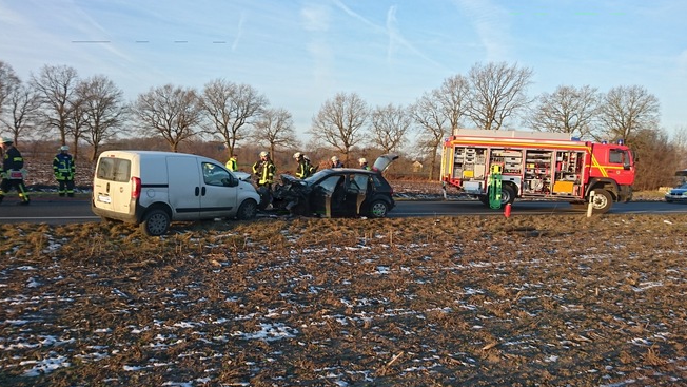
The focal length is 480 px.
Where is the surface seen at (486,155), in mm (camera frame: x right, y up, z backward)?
(5571, 1477, -18544)

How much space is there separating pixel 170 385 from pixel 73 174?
48.2ft

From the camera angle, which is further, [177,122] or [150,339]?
[177,122]

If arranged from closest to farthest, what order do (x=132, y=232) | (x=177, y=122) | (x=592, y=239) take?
(x=132, y=232) < (x=592, y=239) < (x=177, y=122)

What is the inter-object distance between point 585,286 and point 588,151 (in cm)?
1317

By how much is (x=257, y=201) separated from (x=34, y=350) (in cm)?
788

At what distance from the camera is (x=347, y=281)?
22.7ft

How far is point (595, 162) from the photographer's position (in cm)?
1851

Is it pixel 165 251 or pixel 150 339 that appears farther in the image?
pixel 165 251

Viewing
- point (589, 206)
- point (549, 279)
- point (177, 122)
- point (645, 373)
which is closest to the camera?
point (645, 373)

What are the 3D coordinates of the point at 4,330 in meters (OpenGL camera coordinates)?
(-3.23, -1.31, -4.61)

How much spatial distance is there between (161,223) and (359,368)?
670 cm

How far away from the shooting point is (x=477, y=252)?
9.38 meters

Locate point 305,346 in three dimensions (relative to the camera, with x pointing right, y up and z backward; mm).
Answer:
(-366, -1459, -4551)

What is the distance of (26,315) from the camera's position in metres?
5.03

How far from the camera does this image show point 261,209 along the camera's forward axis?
12.8m

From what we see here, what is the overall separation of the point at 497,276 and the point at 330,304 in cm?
312

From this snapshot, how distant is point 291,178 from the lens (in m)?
13.2

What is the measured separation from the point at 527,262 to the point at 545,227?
4961mm

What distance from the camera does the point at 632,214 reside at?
17.6m

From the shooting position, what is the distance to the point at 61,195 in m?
16.1

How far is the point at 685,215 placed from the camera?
17.7 m
